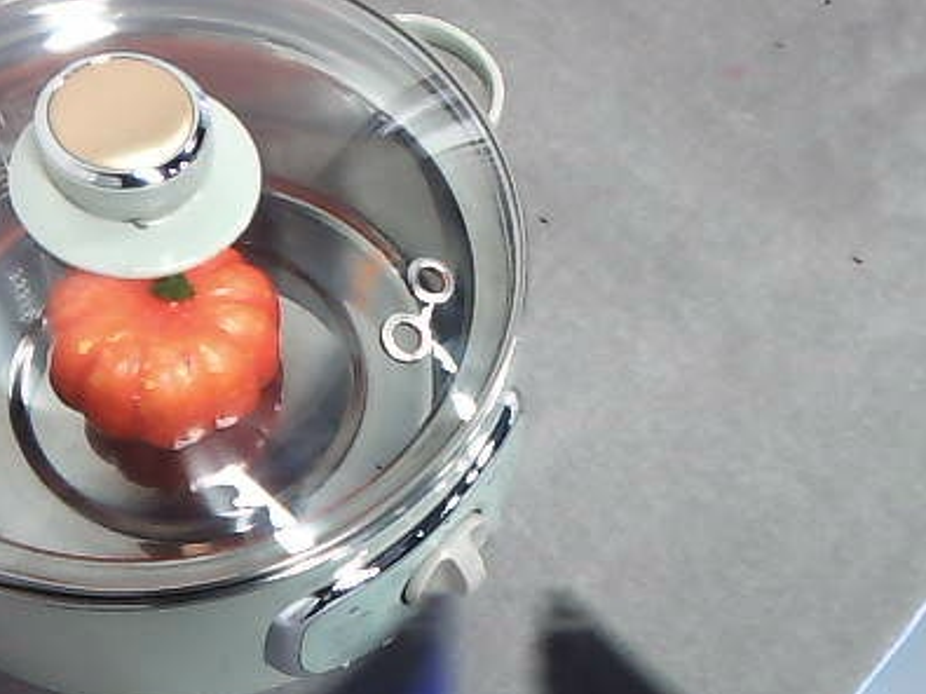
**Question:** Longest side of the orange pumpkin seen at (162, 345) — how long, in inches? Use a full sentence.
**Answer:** The estimate for the length of the orange pumpkin seen at (162, 345) is 3.1 inches.

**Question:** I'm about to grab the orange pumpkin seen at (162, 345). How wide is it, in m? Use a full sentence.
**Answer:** The orange pumpkin seen at (162, 345) measures 0.053 metres across.

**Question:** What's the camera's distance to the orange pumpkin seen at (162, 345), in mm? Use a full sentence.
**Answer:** The camera sees the orange pumpkin seen at (162, 345) at a depth of 364 millimetres.

